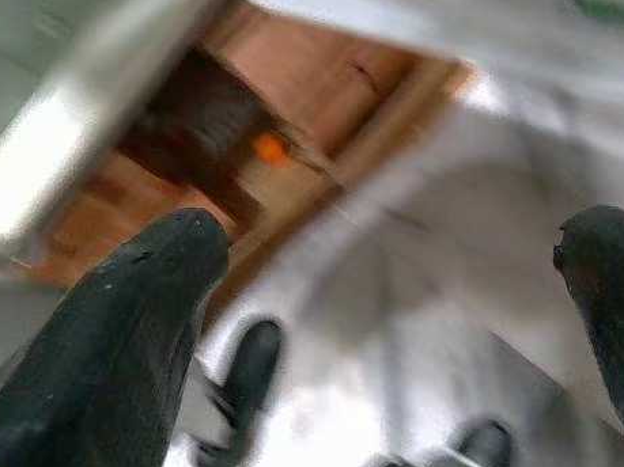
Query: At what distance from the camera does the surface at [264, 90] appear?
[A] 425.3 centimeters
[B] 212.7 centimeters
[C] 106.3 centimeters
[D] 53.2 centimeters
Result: D
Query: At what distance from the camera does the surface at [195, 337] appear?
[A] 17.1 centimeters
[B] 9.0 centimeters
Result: B
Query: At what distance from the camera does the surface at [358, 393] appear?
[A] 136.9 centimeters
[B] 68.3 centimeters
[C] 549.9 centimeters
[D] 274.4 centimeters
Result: B
